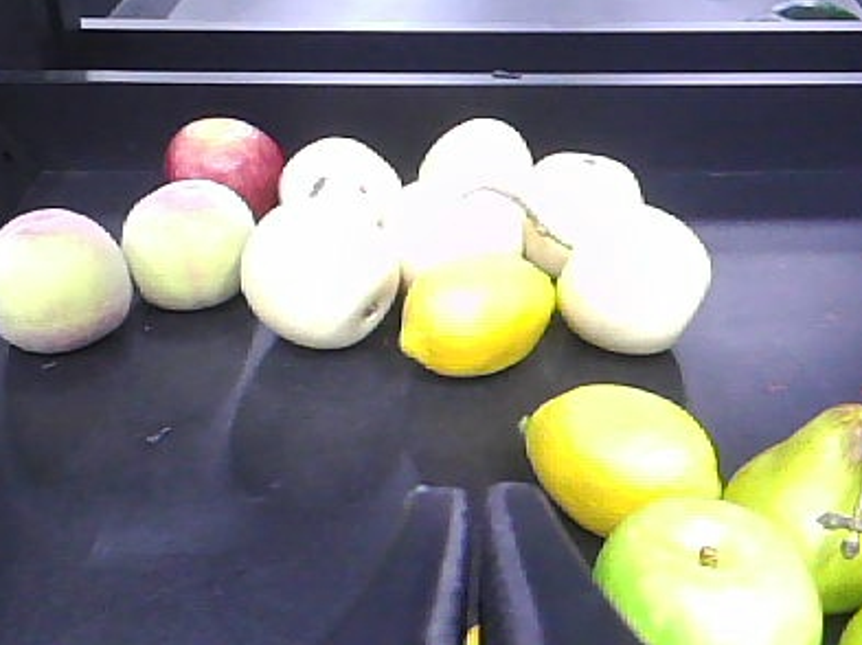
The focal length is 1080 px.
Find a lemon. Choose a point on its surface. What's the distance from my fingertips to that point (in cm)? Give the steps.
Where the fingertips would meet: pixel (471, 571), depth ≈ 12.0 cm
Lemon: pixel (613, 446), depth ≈ 45.5 cm
Forward = object depth - fingertip depth = 45.5 - 12.0 = 33.5 cm
Right of the fingertips ≈ 6.0 cm
Down from the fingertips ≈ 3.1 cm
Distance = √(forward² + right² + down²) = √(33.5² + 6.0² + 3.1²) = 34.2 cm
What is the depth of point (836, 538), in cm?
40.9
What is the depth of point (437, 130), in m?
0.805
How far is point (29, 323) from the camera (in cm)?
57.7
